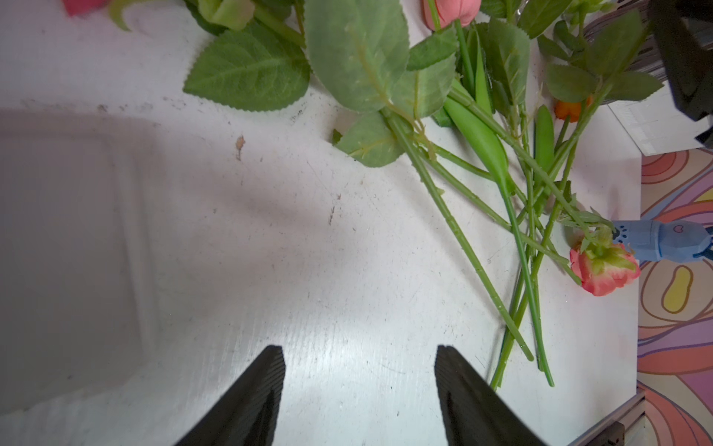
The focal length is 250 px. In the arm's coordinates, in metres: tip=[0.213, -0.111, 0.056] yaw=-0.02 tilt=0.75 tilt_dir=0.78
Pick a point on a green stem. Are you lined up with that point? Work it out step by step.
Green stem: at (397, 126)
Where the gripper would land, going straight down: (310, 322)
Offset right in the picture ≈ 0.033 m
Offset up in the picture ≈ 0.097 m
Picture right, in the arm's axes = (cos(yaw), sin(yaw)) = (cos(-0.02), sin(-0.02)) = (1.000, -0.020)
Picture up, in the arm's axes = (-sin(yaw), cos(yaw)) = (0.020, 1.000)
Move = offset right × picture right + offset up × picture up = 0.033 × (1.000, -0.020) + 0.097 × (0.020, 1.000) = (0.035, 0.096) m
New position = tip + move = (0.213, -0.111) + (0.035, 0.096) = (0.248, -0.015) m
Length of the move = √(0.035² + 0.096²) = 0.102 m
Lined up (within 0.02 m)? 0.102 ≥ 0.02, so no
